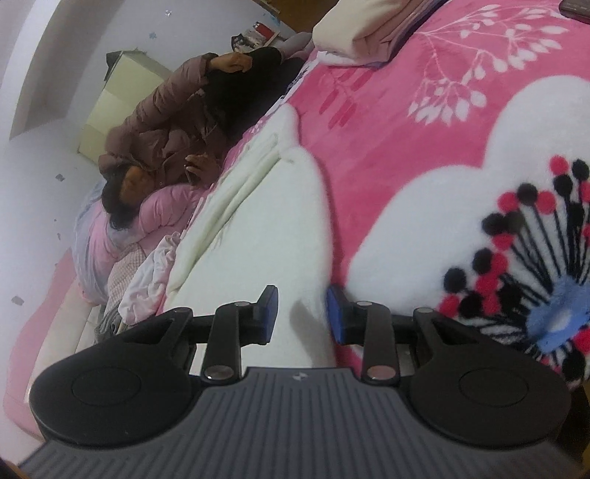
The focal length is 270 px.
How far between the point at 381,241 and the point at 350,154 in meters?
0.12

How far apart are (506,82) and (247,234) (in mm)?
308

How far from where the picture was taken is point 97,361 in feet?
0.16

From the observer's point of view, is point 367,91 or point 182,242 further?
point 182,242

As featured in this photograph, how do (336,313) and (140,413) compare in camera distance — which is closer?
(140,413)

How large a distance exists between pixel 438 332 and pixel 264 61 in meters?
0.90

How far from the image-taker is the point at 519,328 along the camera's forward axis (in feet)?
0.25

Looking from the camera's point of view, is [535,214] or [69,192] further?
[69,192]

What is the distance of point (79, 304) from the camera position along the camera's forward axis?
3.816 ft

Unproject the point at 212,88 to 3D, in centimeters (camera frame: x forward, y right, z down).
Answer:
(76.1, -27.5, -44.0)

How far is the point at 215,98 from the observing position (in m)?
0.87

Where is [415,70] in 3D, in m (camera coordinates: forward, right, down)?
(0.222, 0.114, -0.155)

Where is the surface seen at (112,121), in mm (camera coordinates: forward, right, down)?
(1889, -1663, -951)

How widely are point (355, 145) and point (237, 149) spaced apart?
625 mm

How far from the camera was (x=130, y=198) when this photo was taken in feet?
2.77

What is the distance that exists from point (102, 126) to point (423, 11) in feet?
8.54

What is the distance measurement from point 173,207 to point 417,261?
0.93 metres

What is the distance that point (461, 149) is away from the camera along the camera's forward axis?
5.17 inches

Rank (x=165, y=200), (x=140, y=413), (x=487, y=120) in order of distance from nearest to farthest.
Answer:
1. (x=140, y=413)
2. (x=487, y=120)
3. (x=165, y=200)

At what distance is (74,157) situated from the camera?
192.8 cm

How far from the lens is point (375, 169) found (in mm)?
196

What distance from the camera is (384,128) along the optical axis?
0.22 metres

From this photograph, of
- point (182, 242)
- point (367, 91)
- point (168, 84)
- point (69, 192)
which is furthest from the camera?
point (69, 192)
